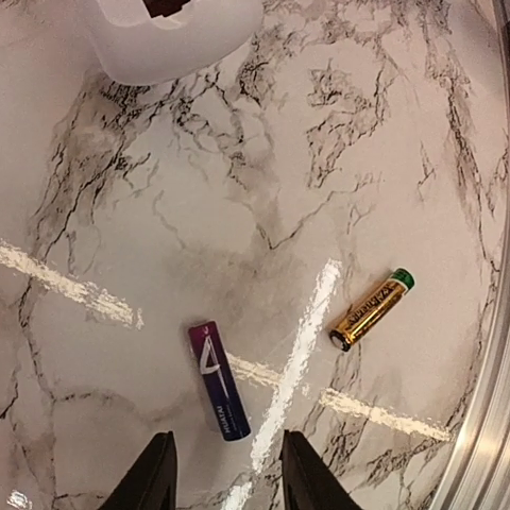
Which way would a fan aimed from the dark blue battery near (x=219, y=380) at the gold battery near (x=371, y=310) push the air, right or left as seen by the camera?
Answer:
Right
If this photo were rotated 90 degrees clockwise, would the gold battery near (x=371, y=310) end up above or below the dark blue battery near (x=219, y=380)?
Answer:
Below
